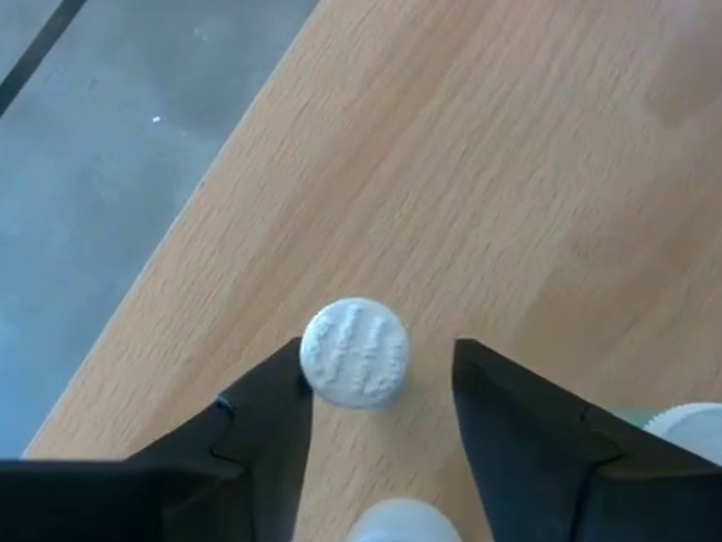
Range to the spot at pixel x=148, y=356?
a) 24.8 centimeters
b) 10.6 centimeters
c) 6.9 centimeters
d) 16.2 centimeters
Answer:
d) 16.2 centimeters
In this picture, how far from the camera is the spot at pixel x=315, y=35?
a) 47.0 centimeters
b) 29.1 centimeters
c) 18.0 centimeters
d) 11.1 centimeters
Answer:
c) 18.0 centimeters
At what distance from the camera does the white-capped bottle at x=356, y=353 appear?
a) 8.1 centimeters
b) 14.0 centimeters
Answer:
a) 8.1 centimeters
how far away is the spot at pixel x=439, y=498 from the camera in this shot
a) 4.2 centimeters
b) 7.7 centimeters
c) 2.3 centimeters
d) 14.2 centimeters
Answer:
d) 14.2 centimeters
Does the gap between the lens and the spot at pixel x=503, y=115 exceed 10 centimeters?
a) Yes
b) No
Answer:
a) Yes
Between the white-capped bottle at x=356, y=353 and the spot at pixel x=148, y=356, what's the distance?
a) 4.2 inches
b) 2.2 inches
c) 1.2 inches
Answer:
a) 4.2 inches
